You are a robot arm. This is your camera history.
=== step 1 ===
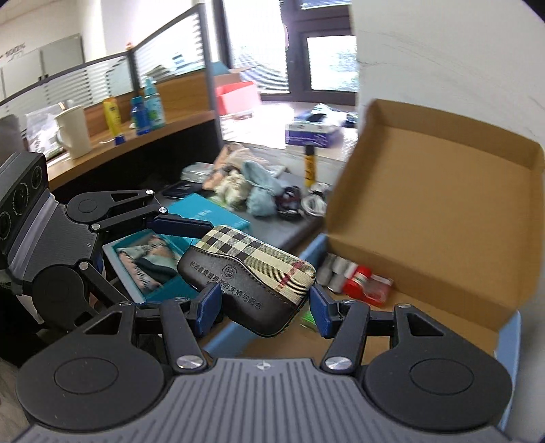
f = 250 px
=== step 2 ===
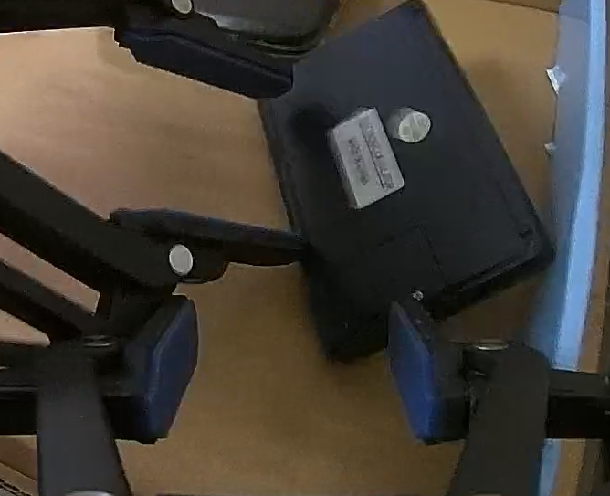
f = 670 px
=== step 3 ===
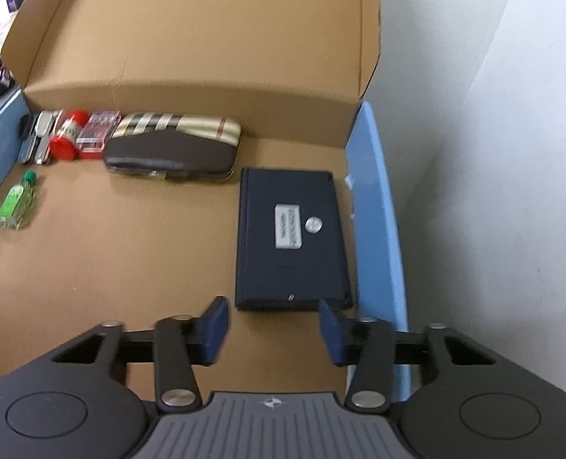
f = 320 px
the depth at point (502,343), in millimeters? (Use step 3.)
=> 272
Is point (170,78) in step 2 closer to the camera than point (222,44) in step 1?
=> yes
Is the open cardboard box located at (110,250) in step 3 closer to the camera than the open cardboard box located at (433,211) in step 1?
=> yes
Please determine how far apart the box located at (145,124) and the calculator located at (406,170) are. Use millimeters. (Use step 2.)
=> 108
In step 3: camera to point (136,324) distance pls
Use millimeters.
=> 175
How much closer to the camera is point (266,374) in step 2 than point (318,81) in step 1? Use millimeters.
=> 1152
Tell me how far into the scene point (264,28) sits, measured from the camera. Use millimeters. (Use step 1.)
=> 1377
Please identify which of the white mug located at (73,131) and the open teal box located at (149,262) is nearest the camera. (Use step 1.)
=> open teal box
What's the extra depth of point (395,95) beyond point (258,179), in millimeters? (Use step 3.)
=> 188
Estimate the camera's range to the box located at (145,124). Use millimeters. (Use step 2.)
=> 252
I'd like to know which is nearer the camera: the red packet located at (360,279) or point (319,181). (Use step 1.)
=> red packet located at (360,279)
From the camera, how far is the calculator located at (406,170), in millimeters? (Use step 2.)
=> 200
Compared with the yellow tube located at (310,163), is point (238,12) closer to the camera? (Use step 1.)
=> no
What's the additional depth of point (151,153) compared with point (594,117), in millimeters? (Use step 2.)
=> 75
